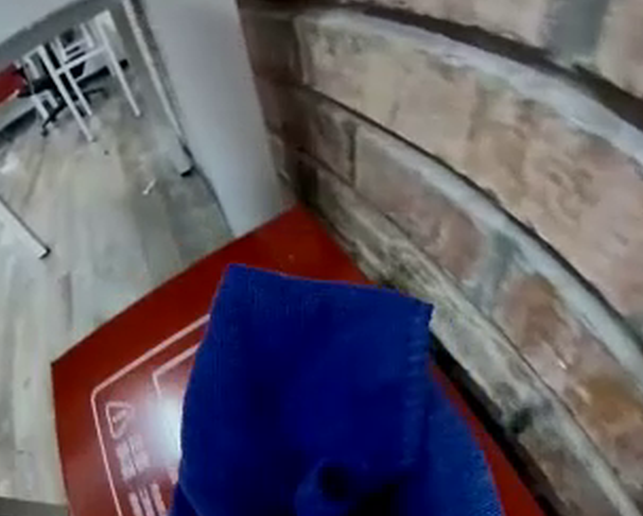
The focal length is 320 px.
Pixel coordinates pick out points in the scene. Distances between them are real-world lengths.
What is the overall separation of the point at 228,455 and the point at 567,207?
146 mm

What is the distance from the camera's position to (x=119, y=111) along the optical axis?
2.16 metres

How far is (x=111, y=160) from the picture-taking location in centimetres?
160.2

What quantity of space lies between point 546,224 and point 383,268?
5.74 inches

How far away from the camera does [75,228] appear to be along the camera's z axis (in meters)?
1.23

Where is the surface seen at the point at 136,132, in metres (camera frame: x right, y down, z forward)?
(-1.057, -0.779, 1.771)

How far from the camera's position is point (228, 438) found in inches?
3.71

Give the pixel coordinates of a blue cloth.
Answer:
(310, 410)

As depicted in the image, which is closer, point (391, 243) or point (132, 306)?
point (132, 306)

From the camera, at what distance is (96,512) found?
99mm

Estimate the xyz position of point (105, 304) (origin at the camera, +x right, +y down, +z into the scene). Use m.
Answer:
(-0.687, 0.115, 0.904)

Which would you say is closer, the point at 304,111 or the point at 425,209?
the point at 425,209

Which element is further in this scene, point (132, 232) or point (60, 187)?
point (60, 187)

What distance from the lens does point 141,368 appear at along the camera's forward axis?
0.472 ft

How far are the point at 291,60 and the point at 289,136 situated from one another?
79 millimetres

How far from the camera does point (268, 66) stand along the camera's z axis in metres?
0.27

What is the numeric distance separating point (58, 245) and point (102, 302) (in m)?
0.55

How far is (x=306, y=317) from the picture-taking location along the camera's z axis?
4.27 inches
